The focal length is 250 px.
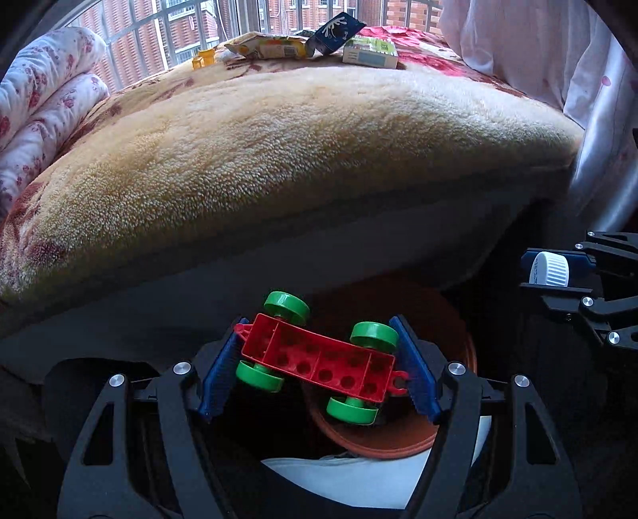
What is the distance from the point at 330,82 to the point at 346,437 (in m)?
0.35

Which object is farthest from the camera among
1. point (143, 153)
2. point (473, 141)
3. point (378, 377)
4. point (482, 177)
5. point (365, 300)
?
point (365, 300)

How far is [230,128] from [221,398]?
0.14 meters

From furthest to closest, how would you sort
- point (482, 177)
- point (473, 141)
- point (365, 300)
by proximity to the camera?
1. point (365, 300)
2. point (482, 177)
3. point (473, 141)

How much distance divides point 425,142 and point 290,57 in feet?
1.06

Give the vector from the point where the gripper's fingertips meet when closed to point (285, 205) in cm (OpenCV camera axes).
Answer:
(-1.9, -6.4, 0.0)

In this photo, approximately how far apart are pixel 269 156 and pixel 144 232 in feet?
0.27

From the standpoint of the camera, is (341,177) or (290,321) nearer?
(290,321)

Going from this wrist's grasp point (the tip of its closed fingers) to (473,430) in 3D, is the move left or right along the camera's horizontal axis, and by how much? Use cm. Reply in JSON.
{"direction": "right", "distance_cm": 4.1}

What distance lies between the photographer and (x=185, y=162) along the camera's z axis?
112mm

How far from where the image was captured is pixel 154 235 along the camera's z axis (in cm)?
11.2

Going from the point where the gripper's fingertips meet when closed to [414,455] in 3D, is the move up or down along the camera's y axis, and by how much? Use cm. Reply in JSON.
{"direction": "down", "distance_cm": 19.7}

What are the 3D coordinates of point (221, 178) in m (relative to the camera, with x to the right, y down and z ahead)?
(-0.051, -0.042, 0.115)

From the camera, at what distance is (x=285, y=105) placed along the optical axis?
0.409ft

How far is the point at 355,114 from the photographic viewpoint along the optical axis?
4.90 inches

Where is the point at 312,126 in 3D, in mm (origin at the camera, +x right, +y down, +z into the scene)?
(-4, -73, 121)

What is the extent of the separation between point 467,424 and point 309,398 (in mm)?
235

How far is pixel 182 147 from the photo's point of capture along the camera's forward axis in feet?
0.38

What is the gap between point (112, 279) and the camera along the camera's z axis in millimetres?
124

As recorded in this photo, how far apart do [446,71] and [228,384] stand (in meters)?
0.57

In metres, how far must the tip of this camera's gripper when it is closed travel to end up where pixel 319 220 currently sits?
0.07

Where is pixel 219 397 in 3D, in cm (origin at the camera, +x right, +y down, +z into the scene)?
(-3.5, 4.8, 7.0)

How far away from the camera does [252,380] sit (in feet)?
0.26

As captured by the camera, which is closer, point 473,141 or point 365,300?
point 473,141

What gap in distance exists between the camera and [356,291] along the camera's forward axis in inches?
13.00

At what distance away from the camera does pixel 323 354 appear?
0.295 feet
